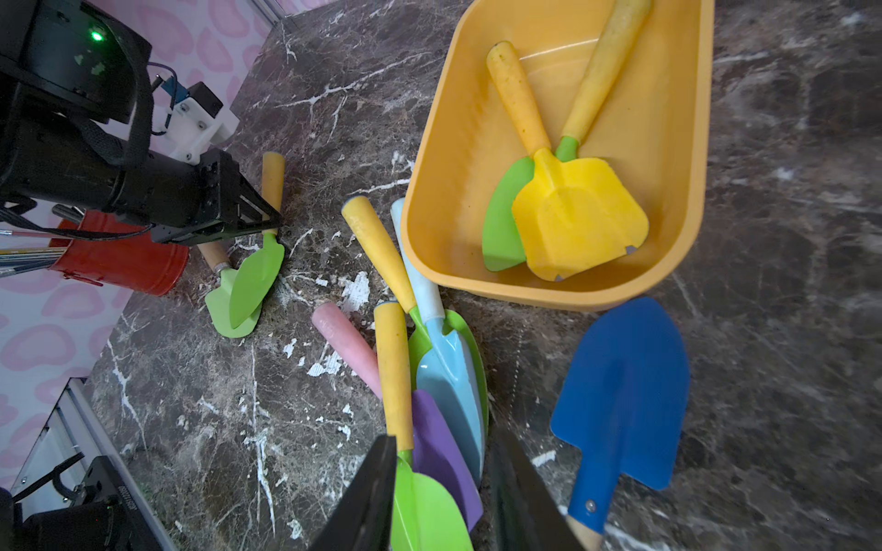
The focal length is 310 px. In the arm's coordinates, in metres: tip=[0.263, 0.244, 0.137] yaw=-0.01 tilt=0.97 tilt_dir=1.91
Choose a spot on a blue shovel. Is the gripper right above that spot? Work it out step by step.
Blue shovel: at (620, 410)
Going straight down, the gripper lands at: (524, 441)
Gap right in the picture: about 0.058 m
Gap up in the picture: about 0.017 m
Picture right, in the arm's axes = (cos(yaw), sin(yaw)) = (cos(-0.01), sin(-0.01)) = (1.000, -0.010)
Picture up, in the arm's axes = (-sin(yaw), cos(yaw)) = (0.010, 1.000)
Move = gap right * picture right + gap up * picture up = 0.058 * (1.000, -0.010) + 0.017 * (0.010, 1.000) = (0.058, 0.016) m
Target = tip + move = (0.263, 0.244) + (0.058, 0.016) = (0.321, 0.260) m
Length of the move = sqrt(0.058^2 + 0.016^2) = 0.060 m
Lined up (within 0.02 m)? 0.060 >= 0.02, so no
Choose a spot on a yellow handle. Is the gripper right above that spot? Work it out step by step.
Yellow handle: at (503, 64)
Going straight down, the gripper lands at: (524, 441)
Gap right in the picture: about 0.022 m, ignoring height (the point only appears left of the landing spot because of the viewpoint)
Gap up in the picture: about 0.255 m
Picture right, in the arm's axes = (cos(yaw), sin(yaw)) = (cos(-0.01), sin(-0.01)) = (1.000, -0.010)
Picture up, in the arm's axes = (-sin(yaw), cos(yaw)) = (0.010, 1.000)
Move = gap right * picture right + gap up * picture up = 0.022 * (1.000, -0.010) + 0.255 * (0.010, 1.000) = (0.025, 0.255) m
Target = tip + move = (0.263, 0.244) + (0.025, 0.255) = (0.288, 0.499) m
Length of the move = sqrt(0.025^2 + 0.255^2) = 0.256 m
Lined up (within 0.02 m)? 0.256 >= 0.02, so no
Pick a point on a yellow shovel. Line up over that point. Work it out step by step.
Yellow shovel: at (580, 219)
Going straight down, the gripper lands at: (524, 441)
Gap right in the picture: about 0.056 m
Gap up in the picture: about 0.127 m
Picture right, in the arm's axes = (cos(yaw), sin(yaw)) = (cos(-0.01), sin(-0.01)) = (1.000, -0.010)
Picture up, in the arm's axes = (-sin(yaw), cos(yaw)) = (0.010, 1.000)
Move = gap right * picture right + gap up * picture up = 0.056 * (1.000, -0.010) + 0.127 * (0.010, 1.000) = (0.057, 0.126) m
Target = tip + move = (0.263, 0.244) + (0.057, 0.126) = (0.320, 0.370) m
Length of the move = sqrt(0.057^2 + 0.126^2) = 0.138 m
Lined up before moving (within 0.02 m)? 0.138 >= 0.02, so no
